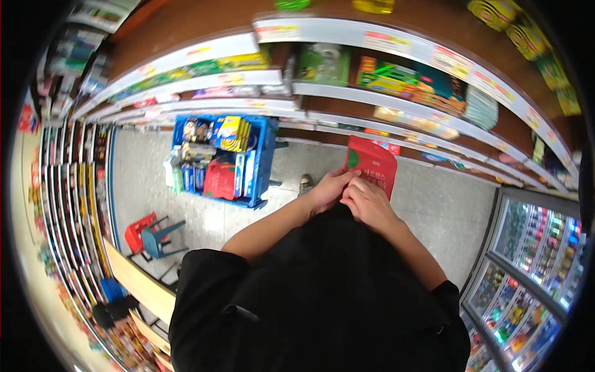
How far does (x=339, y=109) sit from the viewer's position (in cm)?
65.4

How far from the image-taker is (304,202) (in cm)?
41.2

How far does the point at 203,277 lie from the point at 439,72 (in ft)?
2.330

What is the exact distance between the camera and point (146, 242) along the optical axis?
59.31 inches

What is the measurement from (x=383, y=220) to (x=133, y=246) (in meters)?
2.706

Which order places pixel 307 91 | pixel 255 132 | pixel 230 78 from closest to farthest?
pixel 230 78 → pixel 307 91 → pixel 255 132

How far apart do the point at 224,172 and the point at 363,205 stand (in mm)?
702

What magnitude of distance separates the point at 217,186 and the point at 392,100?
2.568 ft

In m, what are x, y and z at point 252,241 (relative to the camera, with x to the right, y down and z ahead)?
(-0.109, 0.109, 0.380)

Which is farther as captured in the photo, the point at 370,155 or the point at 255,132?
the point at 255,132

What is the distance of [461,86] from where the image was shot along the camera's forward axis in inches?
13.01

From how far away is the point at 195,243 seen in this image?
1.961 meters

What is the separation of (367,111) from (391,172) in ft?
0.922

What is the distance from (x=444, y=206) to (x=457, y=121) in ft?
4.712

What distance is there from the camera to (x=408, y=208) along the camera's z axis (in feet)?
4.795

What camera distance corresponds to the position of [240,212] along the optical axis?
1.684m

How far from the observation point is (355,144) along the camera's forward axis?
1.465 ft

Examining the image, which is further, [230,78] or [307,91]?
[307,91]

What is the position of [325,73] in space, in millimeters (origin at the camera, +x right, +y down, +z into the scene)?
(52, -280, 398)

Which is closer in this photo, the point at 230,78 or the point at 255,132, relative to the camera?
the point at 230,78

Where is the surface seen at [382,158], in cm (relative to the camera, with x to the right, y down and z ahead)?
(19.8, -7.8, 45.1)

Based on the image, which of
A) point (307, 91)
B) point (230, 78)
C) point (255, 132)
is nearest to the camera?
point (230, 78)

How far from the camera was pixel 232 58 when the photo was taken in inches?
12.87
